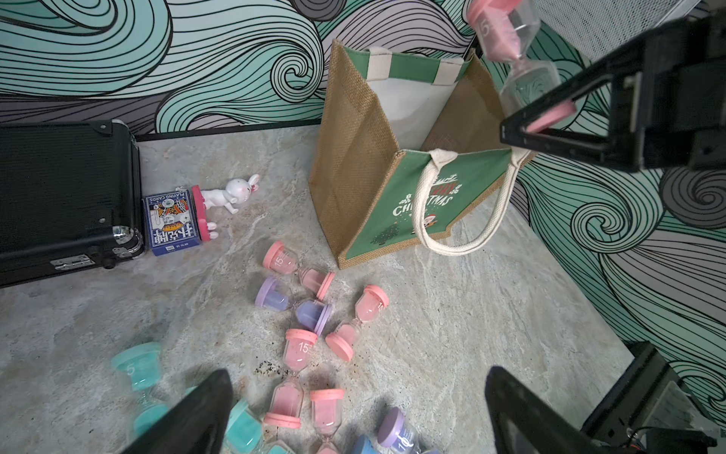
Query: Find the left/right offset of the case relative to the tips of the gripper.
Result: left: 37.5 centimeters
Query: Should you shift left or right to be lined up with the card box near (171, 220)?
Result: left
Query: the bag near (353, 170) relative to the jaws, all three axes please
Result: left: 0.5 centimeters / up: 0.8 centimeters / forward: 25.8 centimeters
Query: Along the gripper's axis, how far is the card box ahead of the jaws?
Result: approximately 28.0 centimeters
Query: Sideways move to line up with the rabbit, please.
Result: left: 20.1 centimeters
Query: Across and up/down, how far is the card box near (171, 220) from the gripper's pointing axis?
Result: left: 27.5 centimeters / down: 6.7 centimeters
